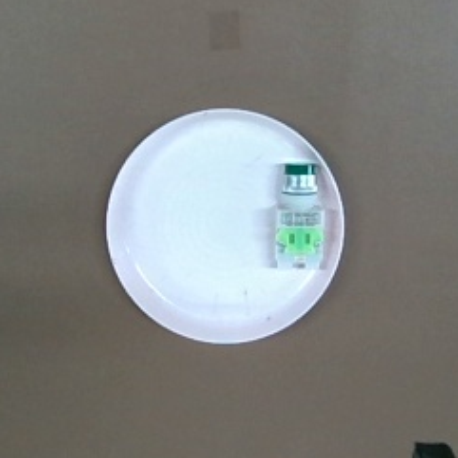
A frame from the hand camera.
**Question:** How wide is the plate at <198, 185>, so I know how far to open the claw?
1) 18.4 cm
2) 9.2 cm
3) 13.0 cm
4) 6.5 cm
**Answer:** 1) 18.4 cm

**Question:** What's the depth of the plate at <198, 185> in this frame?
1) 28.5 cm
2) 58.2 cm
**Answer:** 2) 58.2 cm

